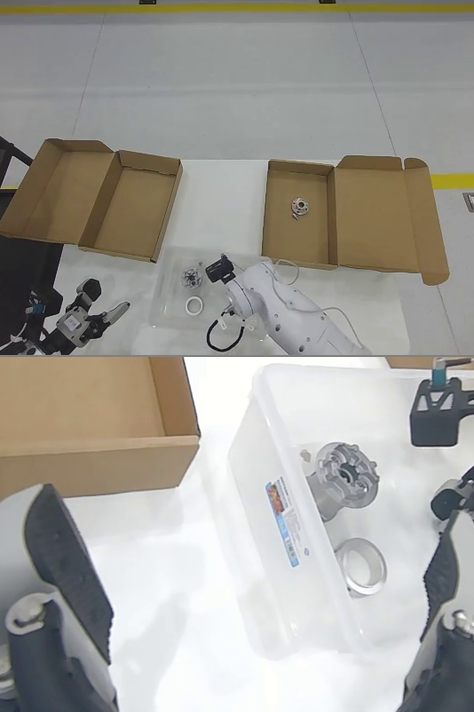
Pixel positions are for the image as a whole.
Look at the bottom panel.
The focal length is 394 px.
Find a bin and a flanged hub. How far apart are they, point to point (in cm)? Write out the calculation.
Bin: pixel (259, 597), depth ≈ 30.1 cm
Flanged hub: pixel (346, 471), depth ≈ 30.9 cm
Gap across the image ≈ 11.9 cm
Depth gap = 30.9 - 30.1 = 0.8 cm
Distance = √(gap across the image² + depth gap²) = √(11.9² + 0.8²) = 11.9 cm
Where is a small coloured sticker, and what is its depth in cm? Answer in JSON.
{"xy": [286, 510], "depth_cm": 26.4}
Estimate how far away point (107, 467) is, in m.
0.249
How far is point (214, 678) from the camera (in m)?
0.267
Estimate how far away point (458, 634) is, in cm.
7.8
